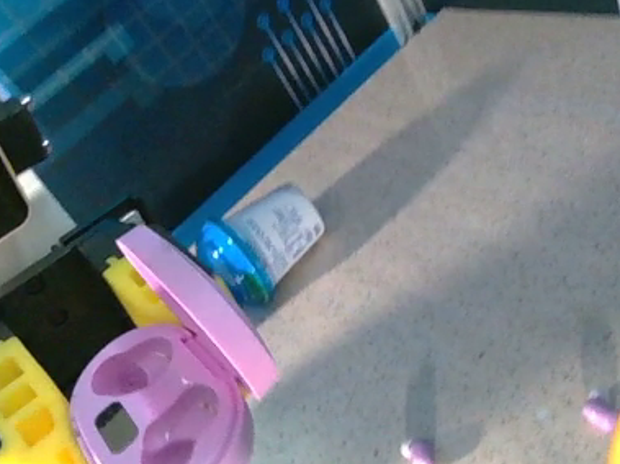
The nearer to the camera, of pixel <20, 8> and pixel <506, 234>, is pixel <506, 234>.
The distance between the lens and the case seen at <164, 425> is 16 centimetres.
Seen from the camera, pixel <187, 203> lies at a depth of 83 centimetres.
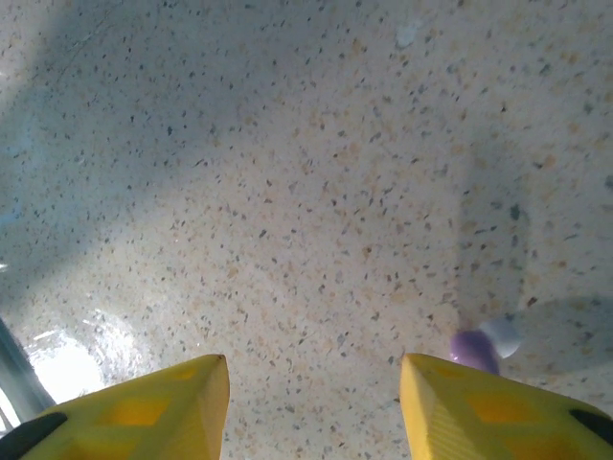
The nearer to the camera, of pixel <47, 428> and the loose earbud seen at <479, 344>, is pixel <47, 428>.
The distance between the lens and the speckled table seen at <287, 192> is 16 centimetres.
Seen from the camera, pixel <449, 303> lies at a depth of 13 centimetres.
